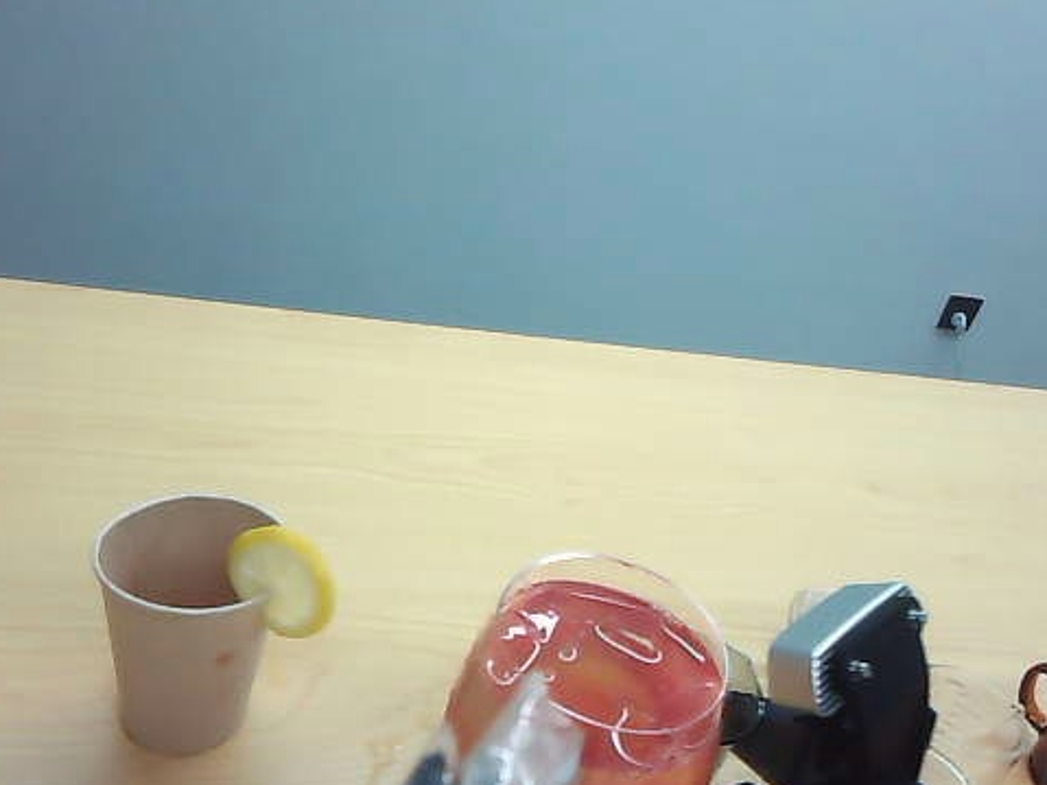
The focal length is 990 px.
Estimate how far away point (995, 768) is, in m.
0.536
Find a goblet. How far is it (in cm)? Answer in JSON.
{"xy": [597, 746], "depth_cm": 24.6}
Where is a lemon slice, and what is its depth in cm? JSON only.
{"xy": [285, 580], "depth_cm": 39.1}
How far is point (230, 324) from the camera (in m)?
0.753
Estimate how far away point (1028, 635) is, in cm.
64.5
